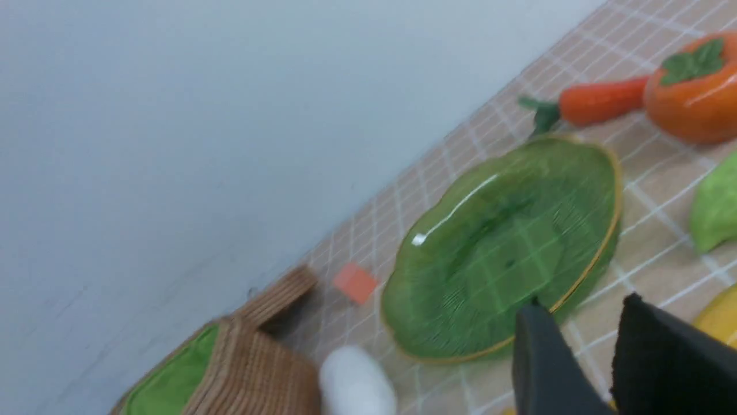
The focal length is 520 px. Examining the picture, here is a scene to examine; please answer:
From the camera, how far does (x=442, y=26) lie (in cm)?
70.5

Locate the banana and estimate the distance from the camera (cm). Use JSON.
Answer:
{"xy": [719, 313], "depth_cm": 27.0}

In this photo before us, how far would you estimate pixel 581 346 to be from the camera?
359 millimetres

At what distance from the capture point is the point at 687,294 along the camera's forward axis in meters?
0.326

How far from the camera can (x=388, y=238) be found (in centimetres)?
70.9

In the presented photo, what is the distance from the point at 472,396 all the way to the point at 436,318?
97 millimetres

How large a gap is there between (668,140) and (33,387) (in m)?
1.137

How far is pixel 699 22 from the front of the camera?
509mm

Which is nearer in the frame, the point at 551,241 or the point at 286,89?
the point at 551,241

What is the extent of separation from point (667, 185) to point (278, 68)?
0.514 m

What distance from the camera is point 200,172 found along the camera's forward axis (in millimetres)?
800

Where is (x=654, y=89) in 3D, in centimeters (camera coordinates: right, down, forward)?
(20.4, -9.4, 38.9)

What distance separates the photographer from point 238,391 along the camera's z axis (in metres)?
0.478

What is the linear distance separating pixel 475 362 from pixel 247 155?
50.6 cm

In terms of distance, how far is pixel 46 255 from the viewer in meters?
0.846

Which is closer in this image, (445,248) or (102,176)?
(445,248)

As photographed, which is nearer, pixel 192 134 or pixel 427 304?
pixel 427 304

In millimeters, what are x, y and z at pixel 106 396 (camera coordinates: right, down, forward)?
(-538, 354, 1035)
